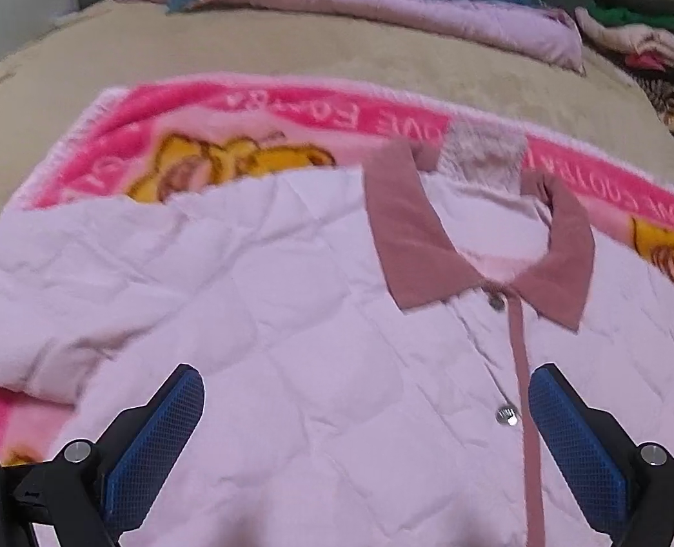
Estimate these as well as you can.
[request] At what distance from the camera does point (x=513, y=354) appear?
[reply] 26.6cm
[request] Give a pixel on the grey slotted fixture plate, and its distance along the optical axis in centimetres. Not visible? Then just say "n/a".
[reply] n/a
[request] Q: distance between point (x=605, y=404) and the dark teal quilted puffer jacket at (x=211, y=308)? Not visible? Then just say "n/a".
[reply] n/a
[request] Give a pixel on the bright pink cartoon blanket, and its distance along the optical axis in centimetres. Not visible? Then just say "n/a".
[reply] (x=118, y=134), 40.8cm
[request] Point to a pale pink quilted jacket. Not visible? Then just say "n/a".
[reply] (x=299, y=366)
